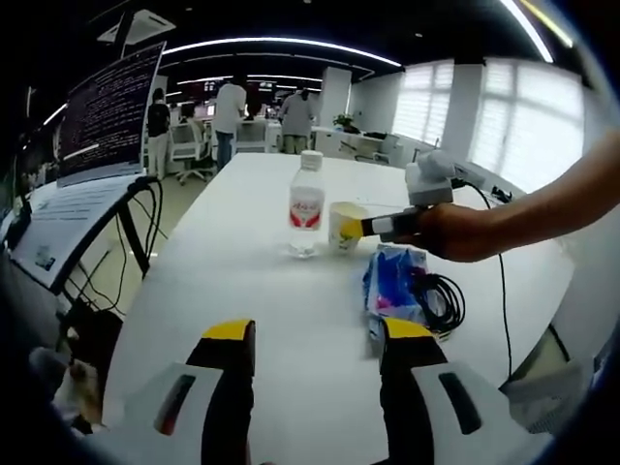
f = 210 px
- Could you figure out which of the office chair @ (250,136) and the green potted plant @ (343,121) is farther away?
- The green potted plant.
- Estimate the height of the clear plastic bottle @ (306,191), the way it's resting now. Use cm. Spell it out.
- Seventeen centimetres.
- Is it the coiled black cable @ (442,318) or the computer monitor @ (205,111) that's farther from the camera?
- The computer monitor.
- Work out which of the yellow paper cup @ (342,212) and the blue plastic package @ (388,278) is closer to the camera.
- The blue plastic package.
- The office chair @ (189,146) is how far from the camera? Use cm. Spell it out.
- Two hundred twenty-two centimetres.
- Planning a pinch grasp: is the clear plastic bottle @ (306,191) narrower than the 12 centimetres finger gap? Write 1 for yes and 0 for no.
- 1
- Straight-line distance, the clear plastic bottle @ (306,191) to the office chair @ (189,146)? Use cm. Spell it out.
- Two hundred seventy-nine centimetres.
